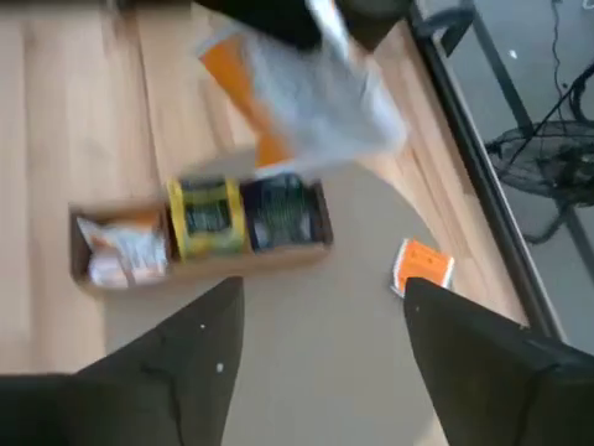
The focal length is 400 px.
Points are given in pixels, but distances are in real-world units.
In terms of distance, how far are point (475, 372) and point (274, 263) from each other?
0.360 m

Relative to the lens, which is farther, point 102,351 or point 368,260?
point 368,260

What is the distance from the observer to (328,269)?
1.480 feet

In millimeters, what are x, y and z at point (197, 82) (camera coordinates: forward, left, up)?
(510, 127, 179)

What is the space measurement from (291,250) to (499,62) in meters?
1.892

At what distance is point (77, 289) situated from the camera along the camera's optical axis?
399 millimetres

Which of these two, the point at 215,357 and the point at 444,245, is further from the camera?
the point at 444,245

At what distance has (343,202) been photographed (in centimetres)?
48.3

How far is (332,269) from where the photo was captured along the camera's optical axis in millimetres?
452

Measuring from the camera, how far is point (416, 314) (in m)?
0.100

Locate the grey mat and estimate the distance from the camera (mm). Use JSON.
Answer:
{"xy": [307, 323], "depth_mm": 426}

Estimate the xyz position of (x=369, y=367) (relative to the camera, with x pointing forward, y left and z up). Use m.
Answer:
(0.421, -0.076, -0.152)

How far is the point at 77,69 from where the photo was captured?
1.596ft

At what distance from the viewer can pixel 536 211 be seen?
5.060 ft

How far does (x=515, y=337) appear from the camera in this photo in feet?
0.233

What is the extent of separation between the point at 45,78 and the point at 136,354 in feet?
1.751

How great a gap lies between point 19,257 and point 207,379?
423mm
